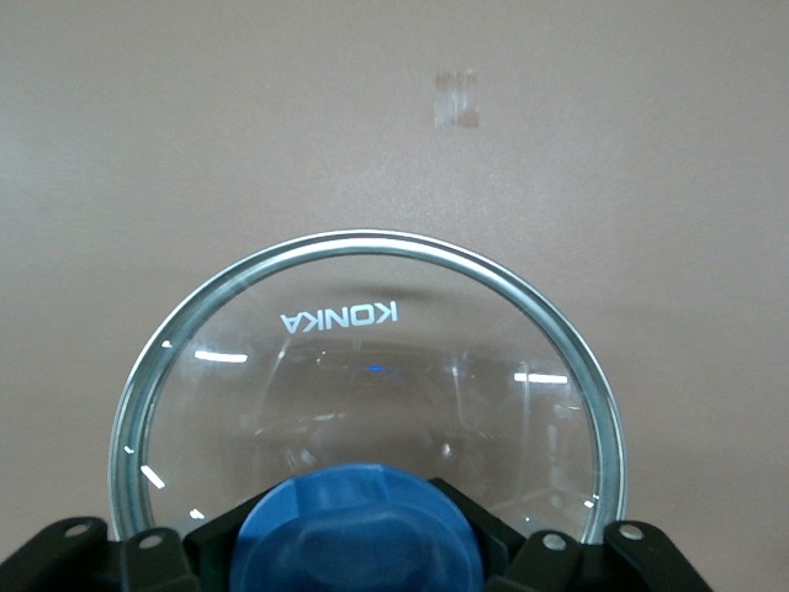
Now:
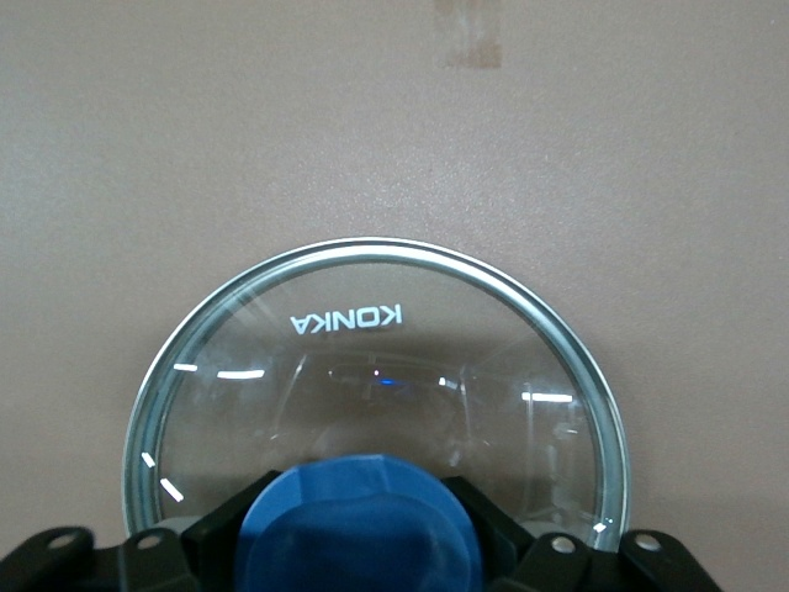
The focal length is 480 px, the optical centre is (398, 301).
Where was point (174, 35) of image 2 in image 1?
[265, 103]
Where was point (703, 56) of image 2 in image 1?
[608, 120]
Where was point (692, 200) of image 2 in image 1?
[601, 213]
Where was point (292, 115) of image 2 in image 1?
[343, 157]
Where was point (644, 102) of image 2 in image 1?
[571, 150]
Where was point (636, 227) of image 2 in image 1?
[565, 230]
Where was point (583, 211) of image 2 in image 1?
[531, 220]
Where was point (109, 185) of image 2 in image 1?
[222, 202]
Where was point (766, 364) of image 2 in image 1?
[648, 318]
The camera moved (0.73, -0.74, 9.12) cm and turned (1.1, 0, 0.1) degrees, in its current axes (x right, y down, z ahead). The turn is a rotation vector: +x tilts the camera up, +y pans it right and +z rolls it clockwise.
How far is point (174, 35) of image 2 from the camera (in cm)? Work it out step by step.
Match in image 1: (265, 103)
Lens distortion: small
With the camera's turn undone = (265, 103) rotated by (-1.1, 0, -0.1) degrees = (266, 114)
Disparity in x = 266 − 174 = 92 px
Pixels from centre = 266 − 398 = -132 px
Depth = (focal length × move right − pixels from centre × move ahead) ÷ disparity = (480 × 0.73 − (-132) × 9.12) ÷ 92 = (350.4 − (-1203.84)) ÷ 92 = 1554.24 ÷ 92 = 16.9 cm
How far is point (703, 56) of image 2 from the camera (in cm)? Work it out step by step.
Match in image 1: (608, 120)
Lens distortion: small
With the camera's turn undone = (608, 120) rotated by (-1.1, 0, -0.1) degrees = (606, 130)
Disparity in x = 606 − 703 = -97 px
Pixels from centre = 606 − 398 = 208 px
Depth = (focal length × move right − pixels from centre × move ahead) ÷ disparity = (480 × 0.73 − 208 × 9.12) ÷ (-97) = (350.4 − 1896.96) ÷ (-97) = -1546.56 ÷ (-97) = 15.9 cm
